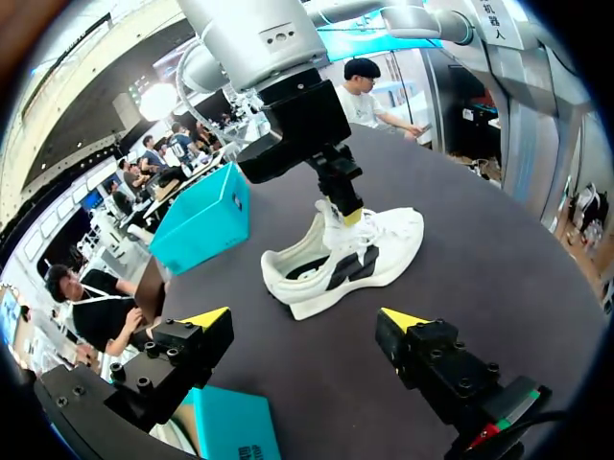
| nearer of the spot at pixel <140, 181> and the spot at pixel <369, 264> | the spot at pixel <369, 264> |
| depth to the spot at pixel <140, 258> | 262.2 cm |
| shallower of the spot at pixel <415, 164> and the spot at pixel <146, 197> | the spot at pixel <415, 164> |
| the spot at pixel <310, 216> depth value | 52.1 cm |
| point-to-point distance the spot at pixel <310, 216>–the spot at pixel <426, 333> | 46.7 cm |
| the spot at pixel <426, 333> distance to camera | 6.3 cm |
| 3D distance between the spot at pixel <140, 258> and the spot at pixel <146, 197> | 105.5 cm |
